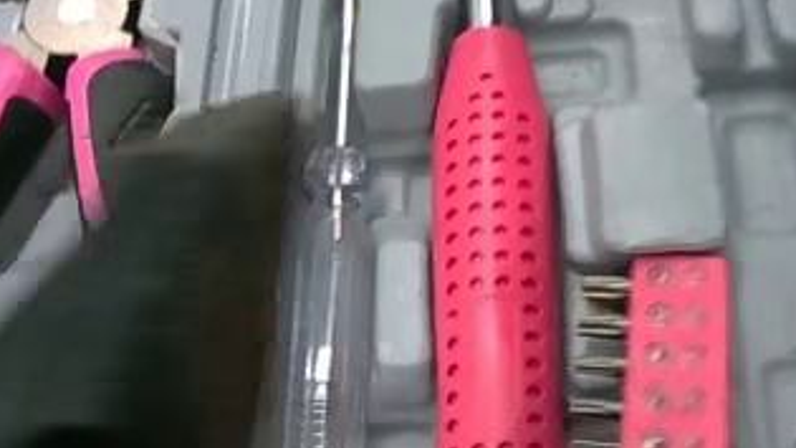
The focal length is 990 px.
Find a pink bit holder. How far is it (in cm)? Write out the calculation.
Location: (673, 396)
Edge pixels: (622, 403), (731, 403)
Size in pixels = 731 - 622 = 109 px
Physical size ≈ 1.7 cm
Distance from the camera = focal length * physical size / size in pixels = 990 * 1.7 / 109 = 15.4 cm
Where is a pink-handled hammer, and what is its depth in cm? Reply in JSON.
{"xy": [486, 231], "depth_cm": 16.6}
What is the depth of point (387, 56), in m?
0.187
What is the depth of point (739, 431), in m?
0.163
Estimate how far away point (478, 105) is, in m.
0.178
